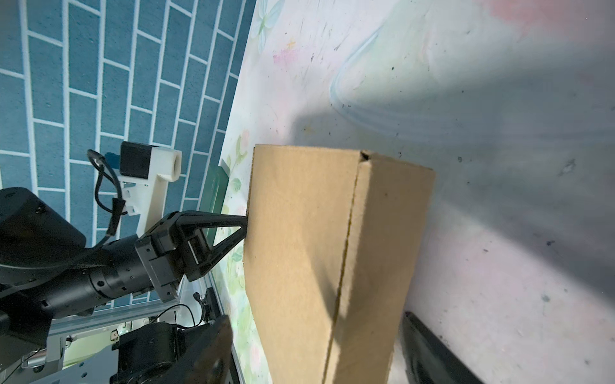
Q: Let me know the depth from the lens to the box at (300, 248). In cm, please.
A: 12.6
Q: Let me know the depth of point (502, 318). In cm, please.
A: 12.3
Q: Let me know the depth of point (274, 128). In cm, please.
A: 33.0
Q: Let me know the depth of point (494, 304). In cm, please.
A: 12.6
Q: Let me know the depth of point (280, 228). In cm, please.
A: 16.1
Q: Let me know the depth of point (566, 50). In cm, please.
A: 11.2
